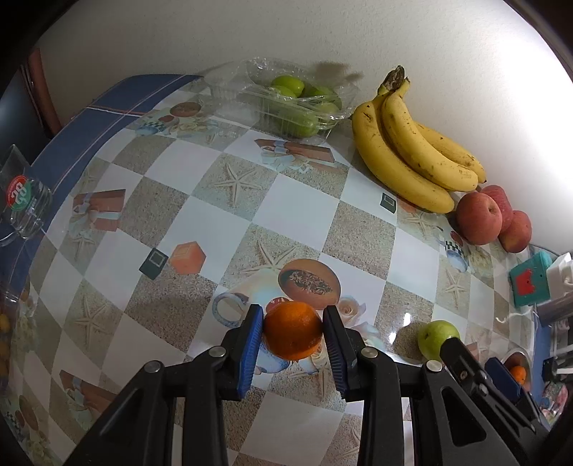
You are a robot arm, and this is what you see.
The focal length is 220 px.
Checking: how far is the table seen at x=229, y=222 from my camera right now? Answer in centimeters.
Roughly 18.7 cm
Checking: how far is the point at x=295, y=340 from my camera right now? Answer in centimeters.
Roughly 11.0 cm
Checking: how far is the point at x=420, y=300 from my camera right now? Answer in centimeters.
Roughly 18.8 cm
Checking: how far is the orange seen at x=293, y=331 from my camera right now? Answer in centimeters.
Roughly 11.0 cm
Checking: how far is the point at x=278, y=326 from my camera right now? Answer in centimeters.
Roughly 11.1 cm
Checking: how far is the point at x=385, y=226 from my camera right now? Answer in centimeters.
Roughly 21.1 cm
